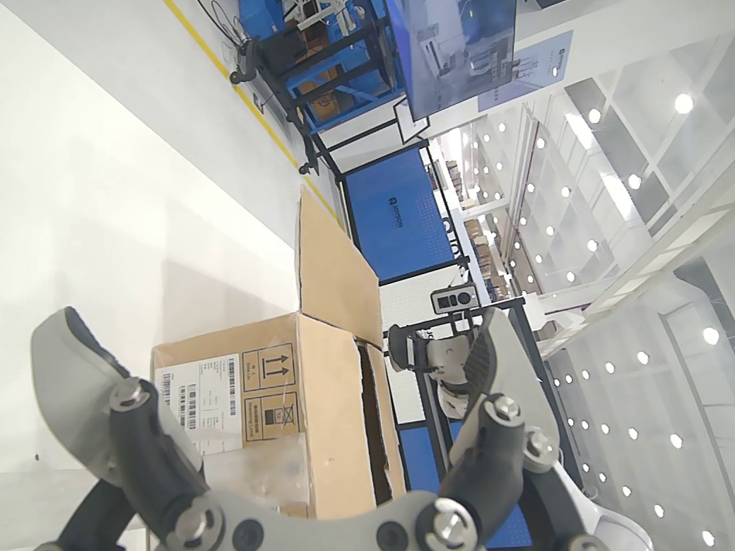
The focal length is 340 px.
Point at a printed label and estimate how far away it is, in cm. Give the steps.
Pixel: (198, 392)
Edge pixels: (195, 362), (212, 453)
Size in pixels = √((212 − 195)² + (453 − 362)²) = 93 px
Actual size ≈ 7.6 cm
Distance = focal length × actual size ÷ size in pixels = 340 × 7.6 ÷ 93 = 27.8 cm
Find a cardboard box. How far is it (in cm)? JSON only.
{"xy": [309, 371], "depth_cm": 26.1}
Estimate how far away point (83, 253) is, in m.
0.286
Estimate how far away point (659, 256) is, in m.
3.672
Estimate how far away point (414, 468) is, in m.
2.927
